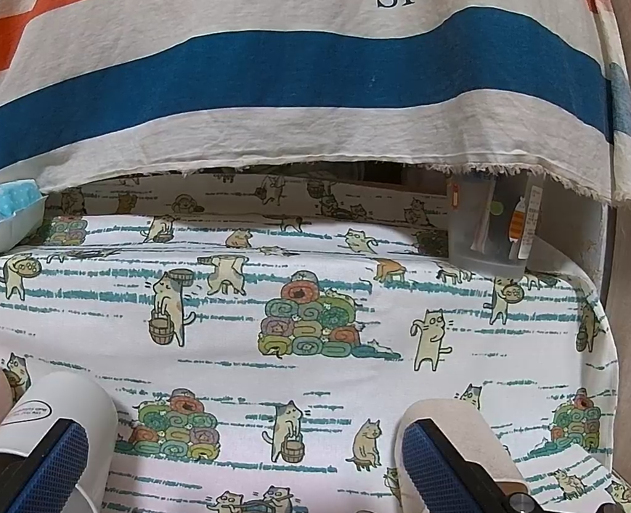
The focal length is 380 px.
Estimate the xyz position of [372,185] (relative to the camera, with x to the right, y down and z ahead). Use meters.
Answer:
(0.067, -0.082, 0.431)

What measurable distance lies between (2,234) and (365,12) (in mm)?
363

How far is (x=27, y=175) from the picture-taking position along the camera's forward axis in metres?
0.298

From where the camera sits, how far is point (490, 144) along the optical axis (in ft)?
0.731

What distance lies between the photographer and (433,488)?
0.087m

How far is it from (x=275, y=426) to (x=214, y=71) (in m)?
0.282

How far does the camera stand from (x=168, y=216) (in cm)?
34.8

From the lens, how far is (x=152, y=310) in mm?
246

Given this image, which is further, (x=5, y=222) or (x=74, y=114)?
(x=74, y=114)

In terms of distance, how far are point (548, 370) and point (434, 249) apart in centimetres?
16.7

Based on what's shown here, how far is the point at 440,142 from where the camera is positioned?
0.900 ft

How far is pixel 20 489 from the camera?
0.053 metres

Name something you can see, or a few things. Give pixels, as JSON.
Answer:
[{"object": "beige cup", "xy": [463, 451]}]

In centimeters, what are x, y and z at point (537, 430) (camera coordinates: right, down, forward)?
(22.8, 15.6, 29.9)

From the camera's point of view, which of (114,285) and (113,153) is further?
(113,153)

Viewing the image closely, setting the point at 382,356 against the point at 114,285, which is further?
the point at 382,356

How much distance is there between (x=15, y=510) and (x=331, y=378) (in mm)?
245

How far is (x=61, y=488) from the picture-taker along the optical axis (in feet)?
0.230
